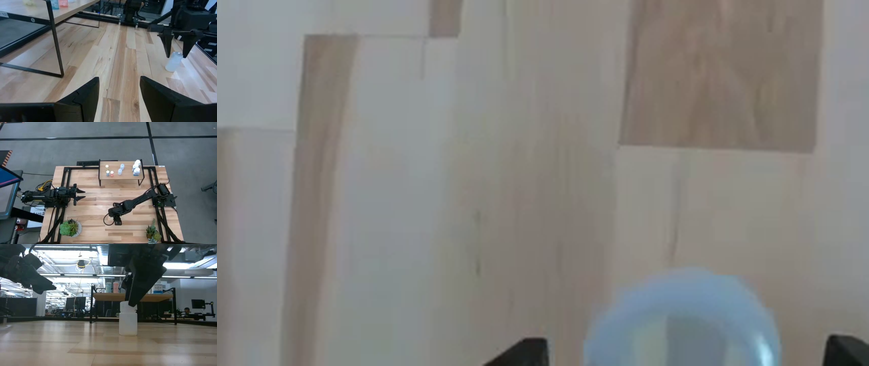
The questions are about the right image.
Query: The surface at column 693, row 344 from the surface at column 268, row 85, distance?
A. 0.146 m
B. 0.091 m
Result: A
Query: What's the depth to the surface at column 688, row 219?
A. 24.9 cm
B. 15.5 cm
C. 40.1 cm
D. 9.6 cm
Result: B
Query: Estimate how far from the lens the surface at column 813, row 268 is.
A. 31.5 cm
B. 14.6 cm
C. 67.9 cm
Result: B
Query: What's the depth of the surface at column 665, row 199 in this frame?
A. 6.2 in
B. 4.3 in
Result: A
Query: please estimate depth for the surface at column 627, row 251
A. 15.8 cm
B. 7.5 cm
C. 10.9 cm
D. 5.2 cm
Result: A
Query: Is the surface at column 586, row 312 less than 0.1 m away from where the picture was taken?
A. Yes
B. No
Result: B
